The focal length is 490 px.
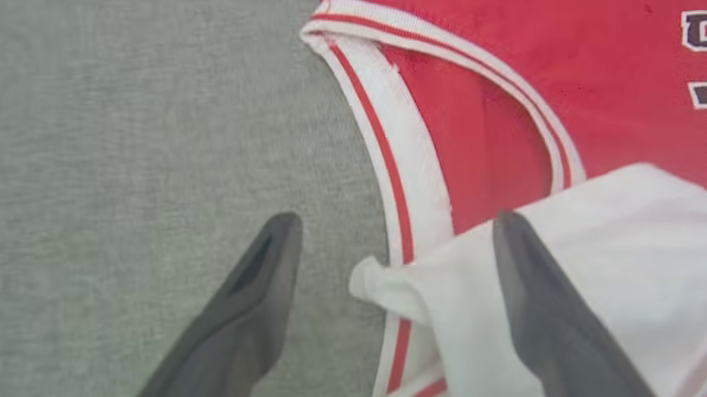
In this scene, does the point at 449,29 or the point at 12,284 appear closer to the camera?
the point at 12,284

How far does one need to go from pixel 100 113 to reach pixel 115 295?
67 mm

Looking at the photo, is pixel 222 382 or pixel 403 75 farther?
pixel 403 75

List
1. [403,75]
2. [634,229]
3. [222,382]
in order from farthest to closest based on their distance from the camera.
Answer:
[403,75]
[634,229]
[222,382]

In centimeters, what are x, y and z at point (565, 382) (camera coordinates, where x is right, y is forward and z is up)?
(3.0, 6.6, -2.6)

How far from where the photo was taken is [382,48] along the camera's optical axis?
194 millimetres

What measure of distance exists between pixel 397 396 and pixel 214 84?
0.129 m

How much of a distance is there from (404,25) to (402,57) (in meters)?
0.013

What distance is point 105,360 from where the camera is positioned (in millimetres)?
154

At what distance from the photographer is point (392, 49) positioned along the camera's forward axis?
0.636ft

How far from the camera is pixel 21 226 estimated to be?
16.8 centimetres

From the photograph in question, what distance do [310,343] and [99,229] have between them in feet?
0.256

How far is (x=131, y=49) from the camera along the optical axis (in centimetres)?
19.5

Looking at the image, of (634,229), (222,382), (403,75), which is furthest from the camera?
(403,75)

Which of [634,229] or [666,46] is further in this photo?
[666,46]

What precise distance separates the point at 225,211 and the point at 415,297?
0.233ft

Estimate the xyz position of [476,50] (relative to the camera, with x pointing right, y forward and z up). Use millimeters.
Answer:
(49, 190, 59)

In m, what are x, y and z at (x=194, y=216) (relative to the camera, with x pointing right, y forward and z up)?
(-0.052, 0.169, -0.006)

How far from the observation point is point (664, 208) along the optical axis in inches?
5.95

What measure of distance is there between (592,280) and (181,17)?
0.182 meters

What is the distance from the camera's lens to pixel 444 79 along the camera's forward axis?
0.613 feet

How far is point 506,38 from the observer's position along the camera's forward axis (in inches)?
7.66

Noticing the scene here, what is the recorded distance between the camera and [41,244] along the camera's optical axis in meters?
0.166
